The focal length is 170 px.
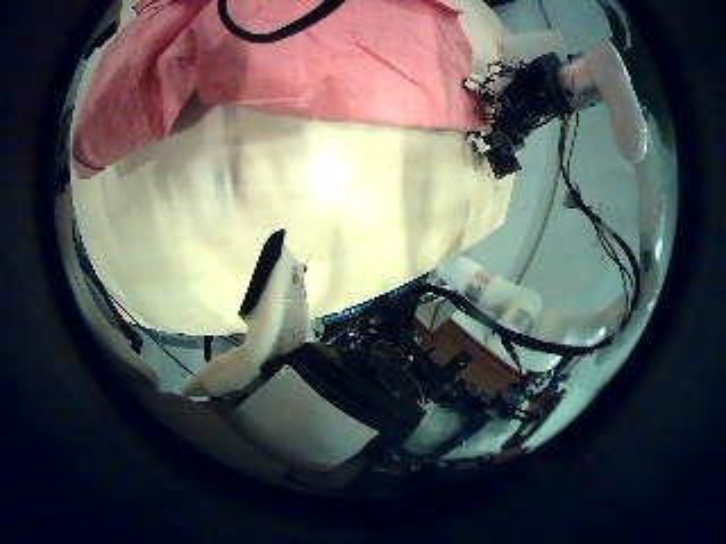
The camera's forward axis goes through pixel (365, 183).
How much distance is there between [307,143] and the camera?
0.182 m

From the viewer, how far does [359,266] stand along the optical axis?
264 millimetres

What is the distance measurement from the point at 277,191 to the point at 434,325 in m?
1.590

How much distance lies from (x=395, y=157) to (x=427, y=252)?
0.234 metres

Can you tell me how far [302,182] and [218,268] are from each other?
0.160 meters

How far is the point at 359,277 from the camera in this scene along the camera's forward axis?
0.270 meters

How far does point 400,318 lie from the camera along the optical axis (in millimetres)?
481

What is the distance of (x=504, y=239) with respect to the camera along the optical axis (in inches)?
36.44

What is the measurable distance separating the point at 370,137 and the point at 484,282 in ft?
1.444

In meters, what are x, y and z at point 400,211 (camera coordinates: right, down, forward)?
(0.056, 0.046, 0.274)

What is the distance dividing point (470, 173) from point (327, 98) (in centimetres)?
34.2

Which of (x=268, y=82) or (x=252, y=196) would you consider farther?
(x=252, y=196)

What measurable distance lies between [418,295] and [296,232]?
474 mm

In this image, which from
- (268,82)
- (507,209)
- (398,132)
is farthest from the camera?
(507,209)

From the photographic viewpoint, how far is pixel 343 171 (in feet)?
0.691

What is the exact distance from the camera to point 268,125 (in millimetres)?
157

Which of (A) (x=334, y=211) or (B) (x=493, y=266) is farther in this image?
(B) (x=493, y=266)

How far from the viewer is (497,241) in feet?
3.180

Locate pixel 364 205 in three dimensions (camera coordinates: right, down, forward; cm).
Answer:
(-0.2, 3.0, 23.7)

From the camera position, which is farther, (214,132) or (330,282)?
(330,282)

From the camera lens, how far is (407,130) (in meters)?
0.241

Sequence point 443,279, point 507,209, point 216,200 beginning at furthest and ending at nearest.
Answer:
point 507,209
point 443,279
point 216,200

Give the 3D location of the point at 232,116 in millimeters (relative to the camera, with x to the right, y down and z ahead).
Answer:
(-133, -67, 137)
